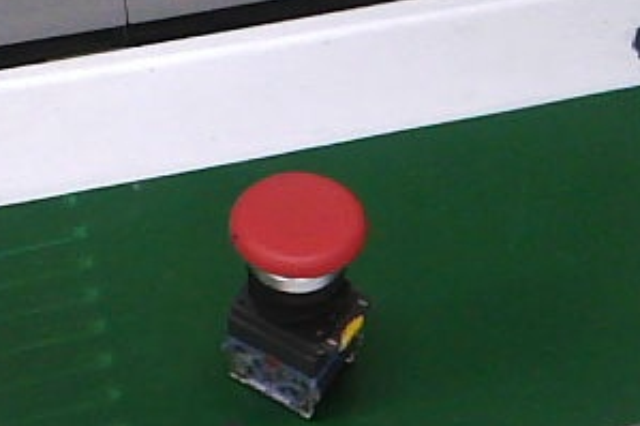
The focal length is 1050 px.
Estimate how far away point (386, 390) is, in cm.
34.3
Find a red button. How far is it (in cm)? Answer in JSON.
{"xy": [296, 223], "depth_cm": 29.0}
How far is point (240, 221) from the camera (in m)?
0.29
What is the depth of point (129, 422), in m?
0.34
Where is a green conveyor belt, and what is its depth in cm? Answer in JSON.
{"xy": [587, 266], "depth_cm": 37.2}
